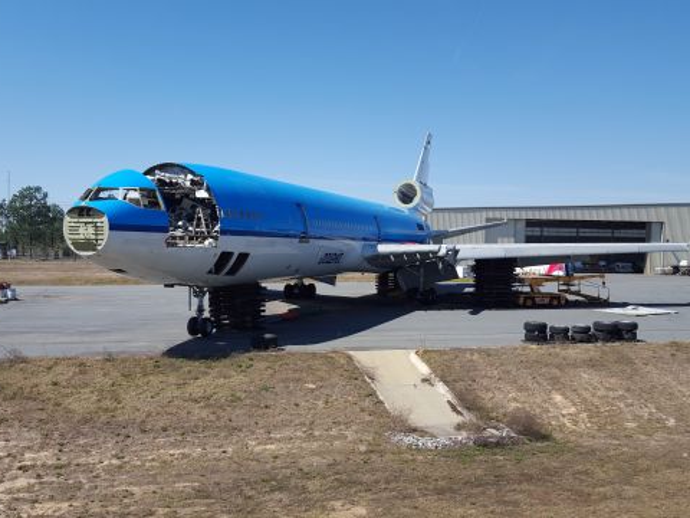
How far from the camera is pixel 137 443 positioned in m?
14.2

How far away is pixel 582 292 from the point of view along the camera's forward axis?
4531cm

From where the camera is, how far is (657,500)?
1182 cm

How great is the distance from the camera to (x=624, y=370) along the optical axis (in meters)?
20.1

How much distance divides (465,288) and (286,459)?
123 feet

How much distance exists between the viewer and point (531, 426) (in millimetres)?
16380

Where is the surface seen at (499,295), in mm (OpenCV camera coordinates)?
(8373, 1988, 35388)

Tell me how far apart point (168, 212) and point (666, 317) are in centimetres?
2351

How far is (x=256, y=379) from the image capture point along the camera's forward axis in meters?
18.1

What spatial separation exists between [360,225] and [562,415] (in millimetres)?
18532

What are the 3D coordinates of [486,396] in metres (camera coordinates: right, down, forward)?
(3.92, 3.80, 18.07)

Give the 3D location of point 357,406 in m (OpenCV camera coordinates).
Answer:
(0.31, 3.78, 16.76)

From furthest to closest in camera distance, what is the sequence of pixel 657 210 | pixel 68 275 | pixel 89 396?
pixel 657 210 → pixel 68 275 → pixel 89 396

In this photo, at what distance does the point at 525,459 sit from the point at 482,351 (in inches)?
282

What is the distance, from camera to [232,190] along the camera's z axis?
22931mm

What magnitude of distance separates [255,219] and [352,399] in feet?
29.7

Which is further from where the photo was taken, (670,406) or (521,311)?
(521,311)

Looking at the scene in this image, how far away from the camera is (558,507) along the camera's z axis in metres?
11.4

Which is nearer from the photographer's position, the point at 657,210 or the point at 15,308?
the point at 15,308

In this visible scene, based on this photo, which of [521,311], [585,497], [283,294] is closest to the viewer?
[585,497]

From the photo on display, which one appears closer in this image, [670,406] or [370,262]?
[670,406]

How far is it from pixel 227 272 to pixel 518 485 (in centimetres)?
1351

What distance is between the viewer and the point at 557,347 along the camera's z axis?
21594 millimetres
